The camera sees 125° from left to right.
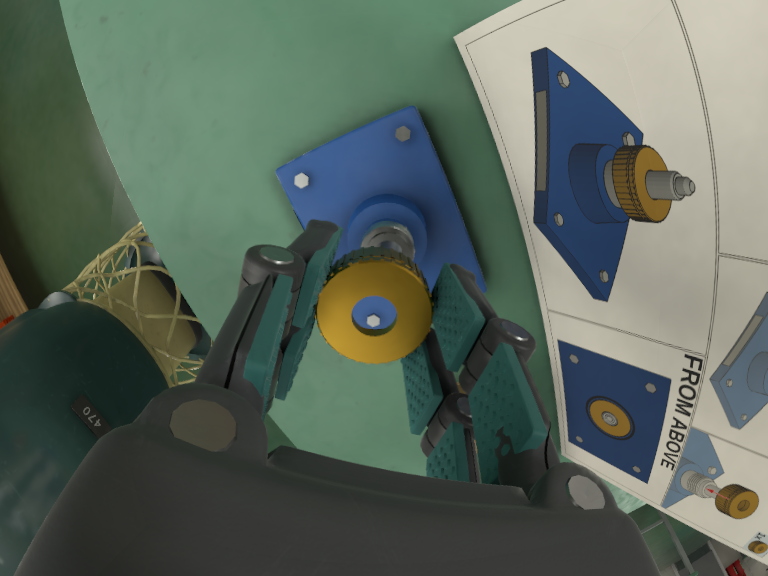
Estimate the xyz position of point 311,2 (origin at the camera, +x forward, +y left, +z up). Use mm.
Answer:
(177, 48, 190)

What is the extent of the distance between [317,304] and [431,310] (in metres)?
0.042

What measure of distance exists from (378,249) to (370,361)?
0.146 ft

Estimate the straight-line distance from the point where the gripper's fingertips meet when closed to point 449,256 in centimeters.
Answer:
12.2

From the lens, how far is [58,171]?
0.947 meters

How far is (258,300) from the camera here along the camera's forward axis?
0.066 meters

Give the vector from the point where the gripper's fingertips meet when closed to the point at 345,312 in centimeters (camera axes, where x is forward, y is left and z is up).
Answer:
(0.1, 1.0, 0.3)

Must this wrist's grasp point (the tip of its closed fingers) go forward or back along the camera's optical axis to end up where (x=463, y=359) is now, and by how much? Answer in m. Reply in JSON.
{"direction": "back", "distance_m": 0.026}

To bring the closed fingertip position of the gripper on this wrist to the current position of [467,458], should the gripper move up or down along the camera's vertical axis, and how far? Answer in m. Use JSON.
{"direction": "down", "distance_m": 0.035}

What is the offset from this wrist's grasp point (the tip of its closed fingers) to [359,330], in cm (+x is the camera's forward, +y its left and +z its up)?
(0.5, 0.5, -0.4)

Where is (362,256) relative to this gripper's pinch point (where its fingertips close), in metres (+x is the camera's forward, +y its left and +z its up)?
(-0.002, 0.004, 0.023)

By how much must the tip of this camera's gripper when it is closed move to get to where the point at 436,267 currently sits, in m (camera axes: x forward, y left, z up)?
(0.110, -0.040, 0.026)

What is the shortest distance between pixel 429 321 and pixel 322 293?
4.1 cm

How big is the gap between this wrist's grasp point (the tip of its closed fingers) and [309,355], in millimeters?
173

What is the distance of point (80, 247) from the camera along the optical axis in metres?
1.083

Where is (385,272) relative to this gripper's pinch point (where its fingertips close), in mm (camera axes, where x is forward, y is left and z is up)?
(-6, -4, 17)

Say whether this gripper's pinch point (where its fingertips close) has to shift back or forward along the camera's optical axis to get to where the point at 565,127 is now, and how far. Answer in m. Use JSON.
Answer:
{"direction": "forward", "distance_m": 0.033}

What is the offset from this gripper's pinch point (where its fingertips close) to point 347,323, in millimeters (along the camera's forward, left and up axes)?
(3, 10, -2)

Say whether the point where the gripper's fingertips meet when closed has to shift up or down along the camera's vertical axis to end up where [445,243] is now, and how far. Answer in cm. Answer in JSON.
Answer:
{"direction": "up", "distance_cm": 4.2}

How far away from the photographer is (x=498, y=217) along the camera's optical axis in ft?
0.782
